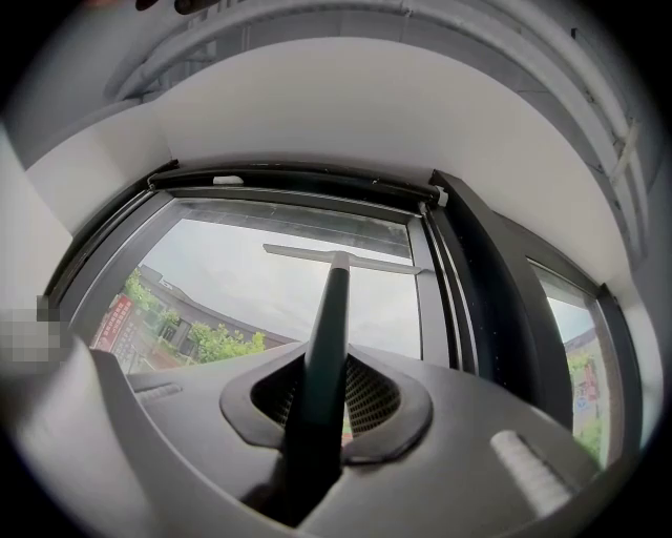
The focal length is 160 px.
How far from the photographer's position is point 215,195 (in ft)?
1.29

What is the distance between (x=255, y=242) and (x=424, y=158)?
44.0cm

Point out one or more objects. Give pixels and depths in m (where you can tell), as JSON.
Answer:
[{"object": "glass", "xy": [230, 290]}, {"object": "dark post", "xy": [473, 315]}, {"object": "squeegee", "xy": [328, 305], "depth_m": 0.109}, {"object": "pale blade", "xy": [341, 257], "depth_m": 0.151}]

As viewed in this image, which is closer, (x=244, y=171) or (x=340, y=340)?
(x=340, y=340)

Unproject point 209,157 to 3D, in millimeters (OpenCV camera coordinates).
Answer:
(-418, -365, 395)

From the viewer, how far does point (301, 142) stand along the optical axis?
0.35m

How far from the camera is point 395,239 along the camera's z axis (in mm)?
316

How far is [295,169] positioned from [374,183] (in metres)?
0.15

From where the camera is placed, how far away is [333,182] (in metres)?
0.27

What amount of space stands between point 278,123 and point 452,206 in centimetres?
44.4

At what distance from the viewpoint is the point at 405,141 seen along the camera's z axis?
0.30 m

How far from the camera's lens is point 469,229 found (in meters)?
0.19

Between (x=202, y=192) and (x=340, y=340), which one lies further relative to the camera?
(x=202, y=192)

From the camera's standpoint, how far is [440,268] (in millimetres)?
187

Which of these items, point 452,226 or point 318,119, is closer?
point 452,226

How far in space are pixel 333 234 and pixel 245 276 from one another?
0.19m

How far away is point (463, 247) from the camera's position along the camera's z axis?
188mm

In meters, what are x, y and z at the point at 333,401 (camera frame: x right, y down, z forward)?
(0.000, 0.068, 0.064)
